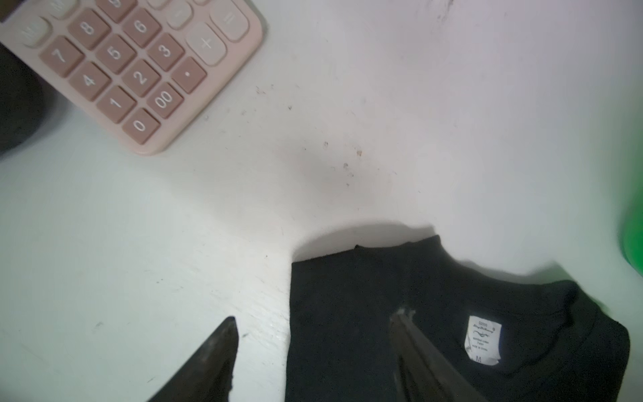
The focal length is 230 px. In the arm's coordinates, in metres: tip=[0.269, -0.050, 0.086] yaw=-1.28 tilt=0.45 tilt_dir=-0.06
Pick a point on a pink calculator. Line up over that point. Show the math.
Pink calculator: pixel (132, 69)
Spot straight below the gripper: (300, 262)
Offset right in the picture ≈ -0.102 m
Offset up in the picture ≈ 0.122 m
Picture right, in the arm's axes = (cos(yaw), sin(yaw)) = (cos(-1.28), sin(-1.28)) = (0.287, -0.958)
Picture up, in the arm's axes = (-sin(yaw), cos(yaw)) = (0.958, 0.287)
Move = offset right * picture right + offset up * picture up = -0.102 * (0.287, -0.958) + 0.122 * (0.958, 0.287) = (0.088, 0.133) m
New position = tip + move = (0.269, -0.050) + (0.088, 0.133) = (0.357, 0.083) m
Distance to move = sqrt(0.088^2 + 0.133^2) = 0.159 m
Lined up already (within 0.02 m)? 0.159 >= 0.02, so no
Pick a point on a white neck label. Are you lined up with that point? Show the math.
White neck label: pixel (483, 339)
Spot straight below the gripper: (300, 262)
Offset right in the picture ≈ 0.158 m
Offset up in the picture ≈ -0.070 m
Picture right, in the arm's axes = (cos(yaw), sin(yaw)) = (cos(-1.28), sin(-1.28)) = (0.287, -0.958)
Picture up, in the arm's axes = (-sin(yaw), cos(yaw)) = (0.958, 0.287)
Move = offset right * picture right + offset up * picture up = 0.158 * (0.287, -0.958) + (-0.070) * (0.958, 0.287) = (-0.022, -0.171) m
New position = tip + move = (0.269, -0.050) + (-0.022, -0.171) = (0.247, -0.221) m
Distance to move = sqrt((-0.022)^2 + (-0.171)^2) = 0.172 m
Lined up (within 0.02 m)? 0.172 >= 0.02, so no
